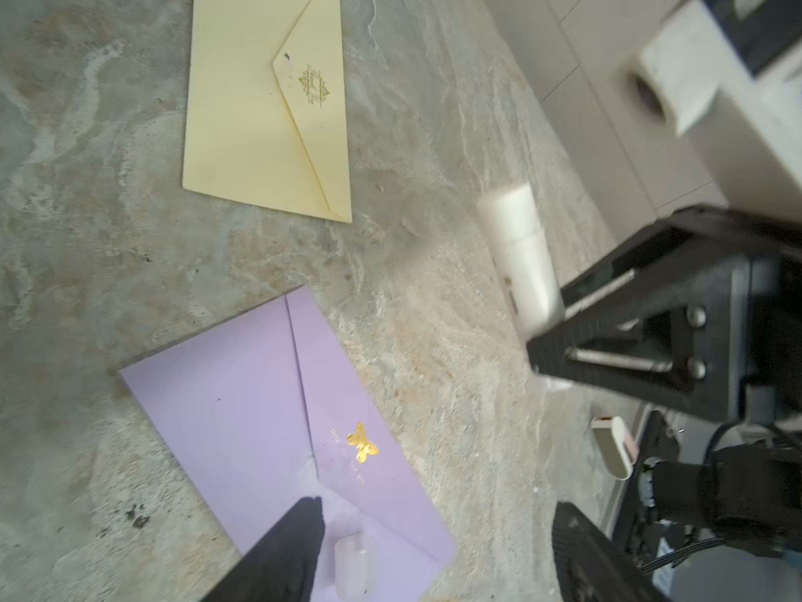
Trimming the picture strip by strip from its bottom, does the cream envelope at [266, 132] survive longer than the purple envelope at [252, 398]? yes
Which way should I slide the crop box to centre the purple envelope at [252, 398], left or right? left
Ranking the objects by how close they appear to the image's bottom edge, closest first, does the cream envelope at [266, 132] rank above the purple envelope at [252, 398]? no
